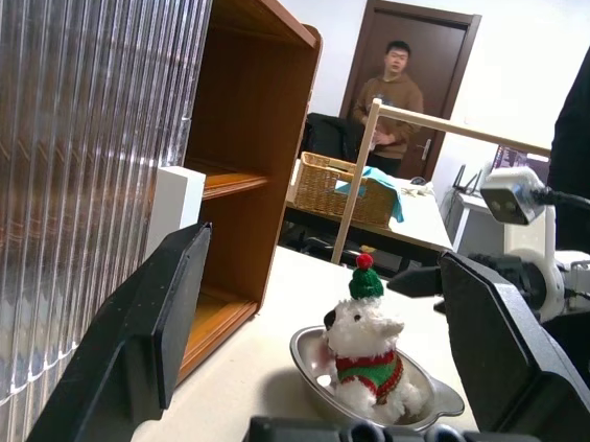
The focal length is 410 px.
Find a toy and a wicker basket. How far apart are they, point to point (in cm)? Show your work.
Toy: pixel (374, 386), depth ≈ 35.1 cm
Wicker basket: pixel (320, 173), depth ≈ 109.3 cm
Offset in the image plane ≈ 26.0 cm
Depth offset = 109.3 - 35.1 = 74.2 cm
Total distance = √(offset in the image plane² + depth offset²) = √(26.0² + 74.2²) = 78.6 cm
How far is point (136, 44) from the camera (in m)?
0.20
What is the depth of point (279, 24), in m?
0.35
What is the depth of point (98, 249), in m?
0.21
